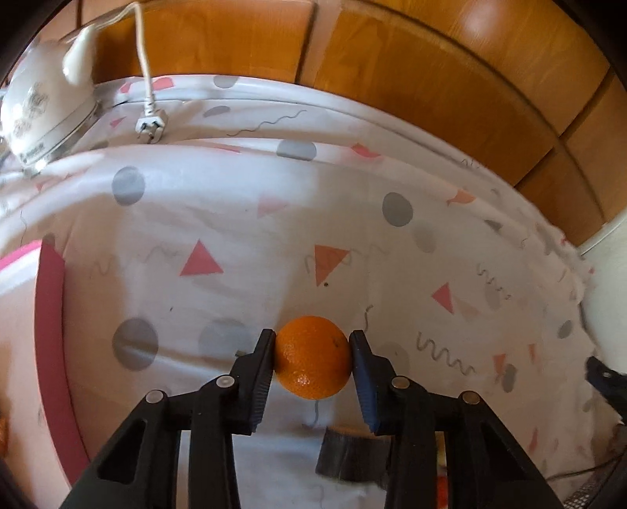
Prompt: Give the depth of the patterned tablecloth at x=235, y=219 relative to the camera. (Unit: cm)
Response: The patterned tablecloth at x=235, y=219 is at a depth of 15.6 centimeters.

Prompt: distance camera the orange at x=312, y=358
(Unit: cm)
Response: The range from the camera to the orange at x=312, y=358 is 9.7 centimeters.

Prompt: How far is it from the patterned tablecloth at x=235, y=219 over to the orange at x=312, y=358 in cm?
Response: The real-world distance between the patterned tablecloth at x=235, y=219 and the orange at x=312, y=358 is approximately 10.7 centimeters.

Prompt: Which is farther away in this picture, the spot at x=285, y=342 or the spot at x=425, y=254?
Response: Comparing the spot at x=285, y=342 with the spot at x=425, y=254, the object at greater depth is the spot at x=425, y=254.

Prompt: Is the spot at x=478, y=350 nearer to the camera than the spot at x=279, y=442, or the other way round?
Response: Between the spot at x=279, y=442 and the spot at x=478, y=350, the one more in the foreground is the spot at x=279, y=442.

